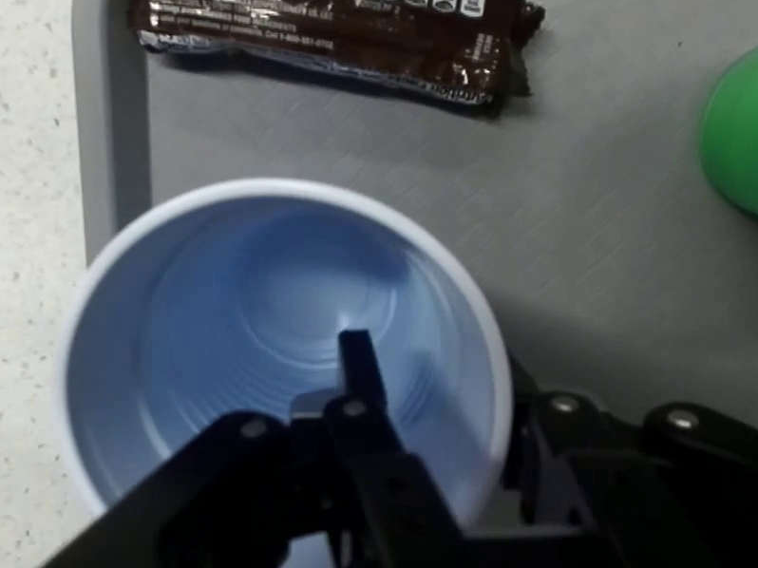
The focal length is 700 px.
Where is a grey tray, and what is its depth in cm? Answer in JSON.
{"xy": [666, 301], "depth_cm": 24.4}
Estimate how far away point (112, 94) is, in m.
0.23
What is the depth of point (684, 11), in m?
0.22
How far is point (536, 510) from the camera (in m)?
0.13
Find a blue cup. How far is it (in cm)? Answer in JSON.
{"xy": [201, 350], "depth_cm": 20.3}
